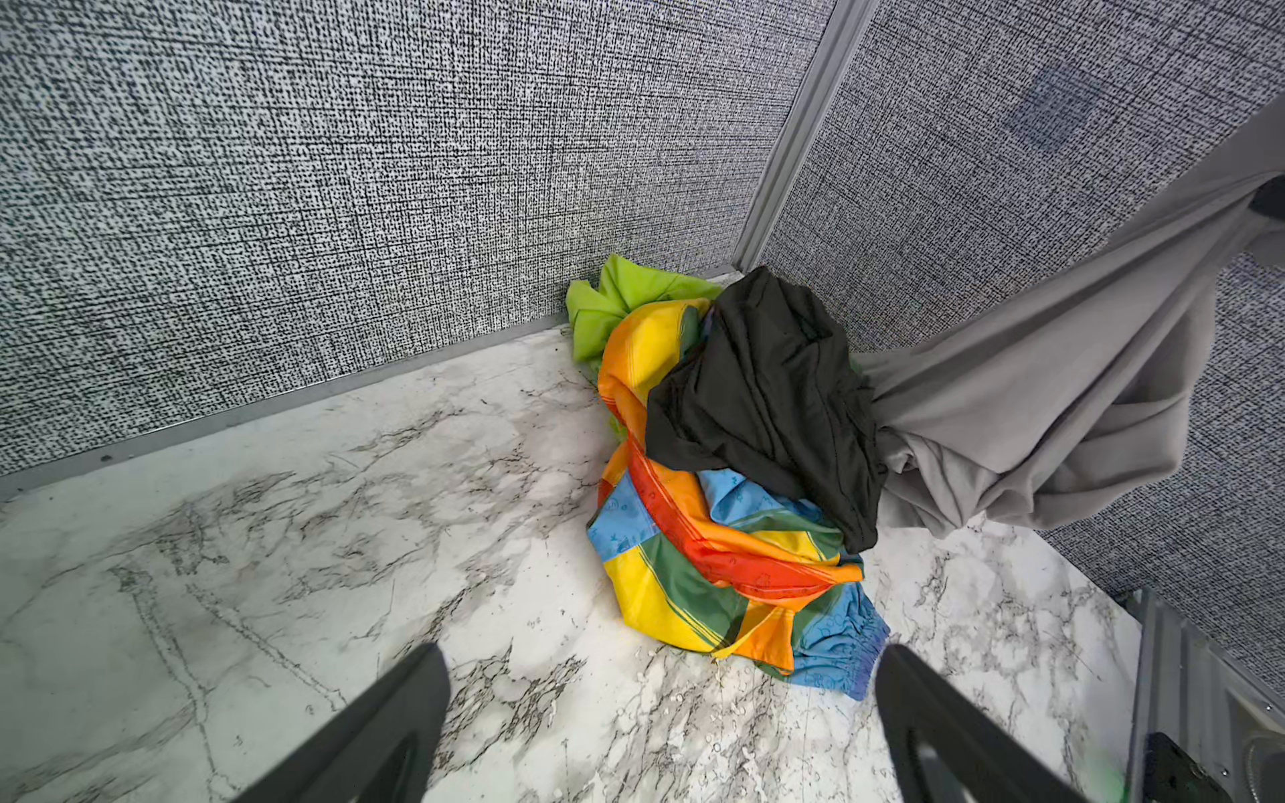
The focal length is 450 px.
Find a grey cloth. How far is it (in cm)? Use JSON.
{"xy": [1033, 411], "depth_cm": 34.6}
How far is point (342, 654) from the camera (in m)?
0.305
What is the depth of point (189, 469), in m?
0.348
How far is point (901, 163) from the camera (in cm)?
62.0
